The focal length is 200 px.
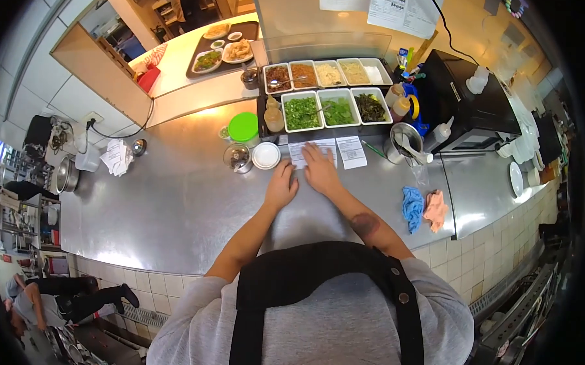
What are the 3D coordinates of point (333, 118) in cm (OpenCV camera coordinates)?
(12.9, -19.6, 59.0)

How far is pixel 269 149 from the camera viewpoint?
1.979ft

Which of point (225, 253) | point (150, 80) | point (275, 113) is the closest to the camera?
point (225, 253)

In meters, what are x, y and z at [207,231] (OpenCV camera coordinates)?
(-0.268, 0.157, 0.582)

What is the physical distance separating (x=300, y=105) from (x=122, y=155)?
737 mm

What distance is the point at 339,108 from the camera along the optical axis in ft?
1.983

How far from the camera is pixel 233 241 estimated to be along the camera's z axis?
400mm

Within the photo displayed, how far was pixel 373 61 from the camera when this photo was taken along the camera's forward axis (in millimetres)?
617

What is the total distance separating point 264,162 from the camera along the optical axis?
0.600 m

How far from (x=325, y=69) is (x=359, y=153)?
318 millimetres

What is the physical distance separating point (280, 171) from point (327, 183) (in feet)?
0.444

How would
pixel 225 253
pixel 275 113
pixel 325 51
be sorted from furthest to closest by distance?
1. pixel 325 51
2. pixel 275 113
3. pixel 225 253

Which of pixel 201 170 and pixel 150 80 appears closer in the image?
pixel 201 170

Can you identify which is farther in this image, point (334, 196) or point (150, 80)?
point (150, 80)

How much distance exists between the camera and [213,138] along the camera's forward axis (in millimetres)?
664

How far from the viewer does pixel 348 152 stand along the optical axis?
0.616 metres

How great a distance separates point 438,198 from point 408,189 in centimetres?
12.2

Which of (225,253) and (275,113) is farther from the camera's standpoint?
(275,113)

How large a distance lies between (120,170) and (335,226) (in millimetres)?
878

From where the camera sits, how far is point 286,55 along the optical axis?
621 millimetres

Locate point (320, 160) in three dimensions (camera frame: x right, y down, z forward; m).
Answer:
(0.079, -0.063, 0.558)

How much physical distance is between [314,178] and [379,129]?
12.28 inches

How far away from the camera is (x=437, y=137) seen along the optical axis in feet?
1.604
